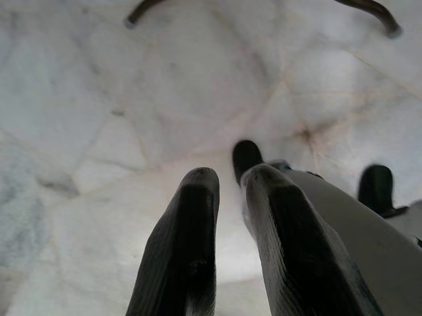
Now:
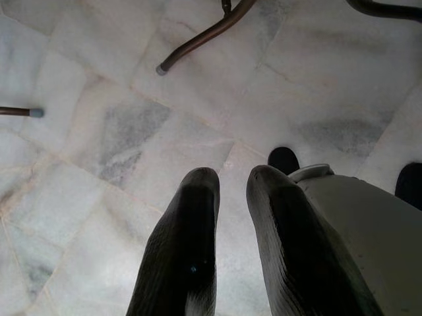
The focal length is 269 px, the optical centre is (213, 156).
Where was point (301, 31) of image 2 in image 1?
out of view
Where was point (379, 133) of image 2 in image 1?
out of view
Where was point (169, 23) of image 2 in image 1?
out of view
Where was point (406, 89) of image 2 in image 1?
out of view
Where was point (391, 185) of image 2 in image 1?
out of view
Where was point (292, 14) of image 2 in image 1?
out of view
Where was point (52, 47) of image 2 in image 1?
out of view
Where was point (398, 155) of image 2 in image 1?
out of view
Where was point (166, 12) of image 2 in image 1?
out of view
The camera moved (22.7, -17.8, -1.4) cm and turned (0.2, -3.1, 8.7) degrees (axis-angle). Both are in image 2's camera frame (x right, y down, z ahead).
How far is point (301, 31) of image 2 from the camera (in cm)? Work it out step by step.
Match in image 1: out of view, so can't triangulate
Depth by eye ~ 61.3 cm
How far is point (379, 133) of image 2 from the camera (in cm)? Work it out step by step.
Match in image 1: out of view, so can't triangulate
Depth by eye ~ 59.1 cm
